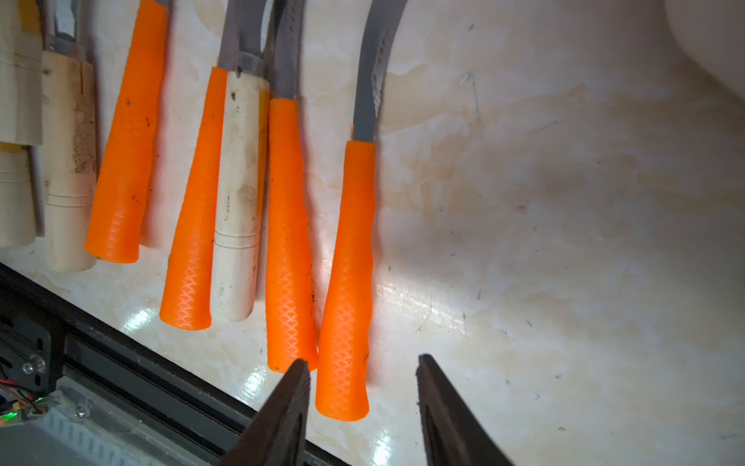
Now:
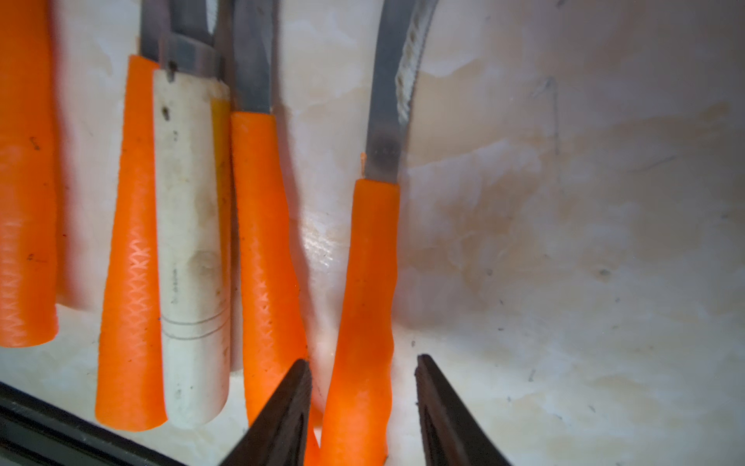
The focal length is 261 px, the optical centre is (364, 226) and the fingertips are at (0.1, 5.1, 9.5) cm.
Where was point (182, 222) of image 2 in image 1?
[236, 164]
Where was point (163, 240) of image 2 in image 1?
[223, 176]
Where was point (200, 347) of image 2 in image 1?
[239, 256]
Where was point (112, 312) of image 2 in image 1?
[181, 234]
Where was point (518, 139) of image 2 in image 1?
[452, 113]
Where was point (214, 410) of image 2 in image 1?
[244, 310]
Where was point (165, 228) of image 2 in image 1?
[225, 168]
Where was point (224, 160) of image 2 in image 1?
[264, 128]
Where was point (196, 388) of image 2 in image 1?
[234, 288]
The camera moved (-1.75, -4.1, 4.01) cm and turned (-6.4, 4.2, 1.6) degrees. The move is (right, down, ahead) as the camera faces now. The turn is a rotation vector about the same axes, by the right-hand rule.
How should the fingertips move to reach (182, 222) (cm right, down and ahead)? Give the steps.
Match in image 1: (236, 164)
Lens distortion: small, but non-square pixels can throw off triangulation
Estimated depth ≈ 8.8 cm
Right of the camera = (x − centre x) × depth / focal length = (182 − 364) × 8.8 / 261 = -6.1 cm
Down from the camera = (y − centre y) × depth / focal length = (222 − 226) × 8.8 / 261 = -0.1 cm
Offset = (right, down, depth) − fingertips = (-6.1, -0.1, 8.8) − (0.1, 5.1, 9.5) = (-6.2, -5.2, -0.7) cm
Between the fingers? no
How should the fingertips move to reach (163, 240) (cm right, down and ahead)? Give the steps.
Match in image 1: (223, 176)
Lens distortion: small
With the camera's turn undone = (223, 176) rotated by (6.4, -4.2, -1.6) degrees = (191, 147)
Disparity in y = 147 − 240 = -93 px
Pixels from centre = 147 − 226 = -79 px
Depth = (focal length × move down − pixels from centre × move ahead) / disparity = (261 × (-4.1) − (-79) × 4.01) / (-93) = (-1070.1 − (-316.79)) / (-93) = -753.31 / (-93) = 8.1 cm
Right of the camera = (x − centre x) × depth / focal length = (163 − 364) × 8.1 / 261 = -6.2 cm
Down from the camera = (y − centre y) × depth / focal length = (240 − 226) × 8.1 / 261 = 0.4 cm
Offset = (right, down, depth) − fingertips = (-6.2, 0.4, 8.1) − (0.1, 5.1, 9.5) = (-6.3, -4.7, -1.4) cm
Between the fingers? no
